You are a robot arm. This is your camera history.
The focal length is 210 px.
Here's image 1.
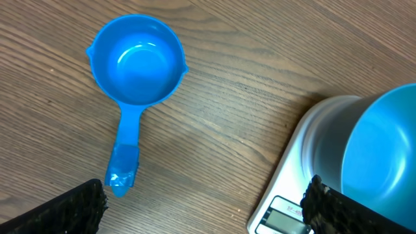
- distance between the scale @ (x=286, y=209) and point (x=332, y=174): 93 mm
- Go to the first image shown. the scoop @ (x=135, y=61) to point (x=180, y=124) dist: 89 mm
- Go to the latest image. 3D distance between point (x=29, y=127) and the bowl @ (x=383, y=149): 417 mm
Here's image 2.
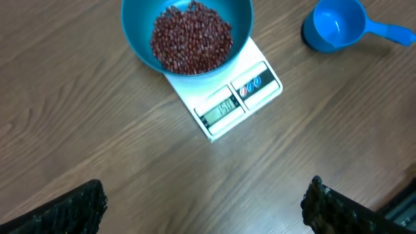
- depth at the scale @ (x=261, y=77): 351 mm
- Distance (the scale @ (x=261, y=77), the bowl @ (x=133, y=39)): 204 mm
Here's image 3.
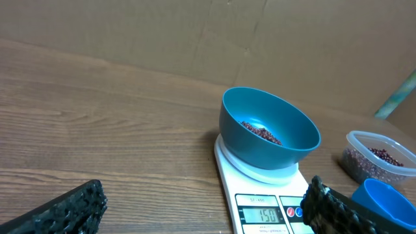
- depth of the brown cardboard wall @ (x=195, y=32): 570 mm
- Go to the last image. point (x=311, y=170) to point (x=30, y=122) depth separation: 126 mm
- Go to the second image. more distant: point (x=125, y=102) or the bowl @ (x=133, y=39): Point (x=125, y=102)
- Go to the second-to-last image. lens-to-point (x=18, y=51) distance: 358 mm
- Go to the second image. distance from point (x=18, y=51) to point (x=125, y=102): 204 mm
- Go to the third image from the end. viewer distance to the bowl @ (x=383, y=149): 263 mm
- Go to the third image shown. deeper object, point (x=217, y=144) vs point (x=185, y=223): Point (x=217, y=144)
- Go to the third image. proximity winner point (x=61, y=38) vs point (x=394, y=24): Point (x=61, y=38)
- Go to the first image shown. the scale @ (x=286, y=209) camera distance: 257 mm
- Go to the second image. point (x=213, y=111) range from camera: 345 mm
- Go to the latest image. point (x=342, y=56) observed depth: 697 mm
